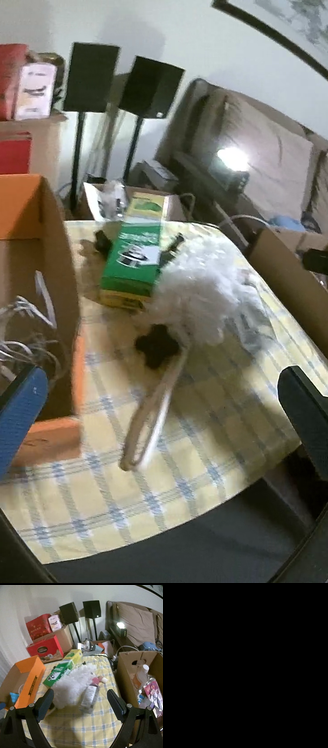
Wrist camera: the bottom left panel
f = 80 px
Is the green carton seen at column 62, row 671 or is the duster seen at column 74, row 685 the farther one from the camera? green carton
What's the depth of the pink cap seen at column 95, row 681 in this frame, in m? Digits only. 0.255
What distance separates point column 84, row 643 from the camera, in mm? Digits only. 754
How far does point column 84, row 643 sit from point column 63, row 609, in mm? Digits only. 415
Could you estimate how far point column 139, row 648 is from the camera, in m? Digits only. 0.641
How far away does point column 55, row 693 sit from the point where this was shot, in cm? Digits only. 22.0
